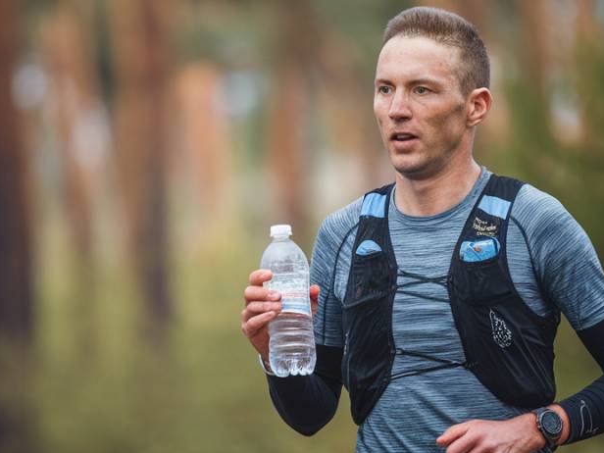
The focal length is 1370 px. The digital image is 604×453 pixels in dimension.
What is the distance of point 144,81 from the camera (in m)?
25.4

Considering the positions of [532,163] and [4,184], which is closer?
[532,163]

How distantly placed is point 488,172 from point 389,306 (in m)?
0.43

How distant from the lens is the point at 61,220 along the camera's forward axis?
62.5 metres

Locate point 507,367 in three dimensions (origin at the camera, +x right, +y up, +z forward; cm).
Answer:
(47, -32, 314)

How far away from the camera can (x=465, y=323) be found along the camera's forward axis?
314cm

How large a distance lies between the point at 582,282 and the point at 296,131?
116 ft

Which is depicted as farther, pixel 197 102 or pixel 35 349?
pixel 197 102

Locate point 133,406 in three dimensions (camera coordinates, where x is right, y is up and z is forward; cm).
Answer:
(-178, -190, 1444)

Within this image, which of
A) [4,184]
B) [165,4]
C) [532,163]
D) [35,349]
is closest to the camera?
[532,163]

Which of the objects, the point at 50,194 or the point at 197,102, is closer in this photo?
the point at 197,102

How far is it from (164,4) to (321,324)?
873 inches

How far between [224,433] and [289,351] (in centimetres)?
1057

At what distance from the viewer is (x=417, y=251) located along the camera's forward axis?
3.25 metres

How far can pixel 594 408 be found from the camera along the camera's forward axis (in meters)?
3.10

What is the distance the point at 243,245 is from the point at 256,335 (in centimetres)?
1987

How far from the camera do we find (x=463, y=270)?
3.17 meters

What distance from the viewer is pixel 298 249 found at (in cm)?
357

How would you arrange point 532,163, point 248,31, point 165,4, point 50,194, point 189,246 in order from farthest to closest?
point 50,194 > point 189,246 > point 248,31 > point 165,4 > point 532,163

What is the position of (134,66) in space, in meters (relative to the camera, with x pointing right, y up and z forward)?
(-3.19, 3.06, 26.12)

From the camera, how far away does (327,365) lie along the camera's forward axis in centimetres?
358

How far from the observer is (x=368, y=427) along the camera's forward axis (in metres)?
3.31

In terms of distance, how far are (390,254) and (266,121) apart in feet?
176
